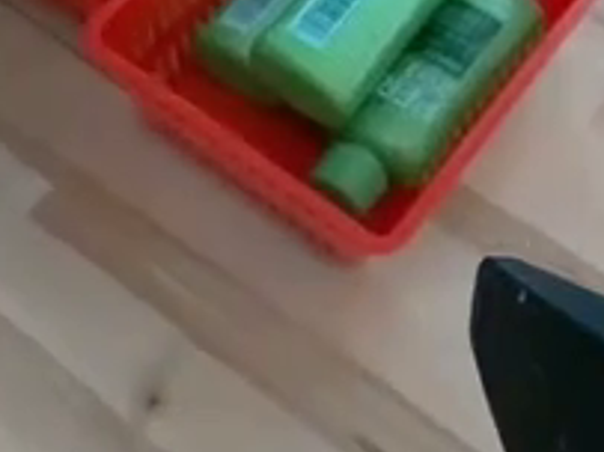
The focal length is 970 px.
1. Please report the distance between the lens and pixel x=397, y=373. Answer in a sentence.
It's about 30.6 cm away.
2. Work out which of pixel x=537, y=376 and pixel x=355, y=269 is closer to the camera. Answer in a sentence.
It looks like pixel x=537, y=376 is nearer.
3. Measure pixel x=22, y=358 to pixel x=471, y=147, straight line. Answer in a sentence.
They're about 14.9 cm apart.
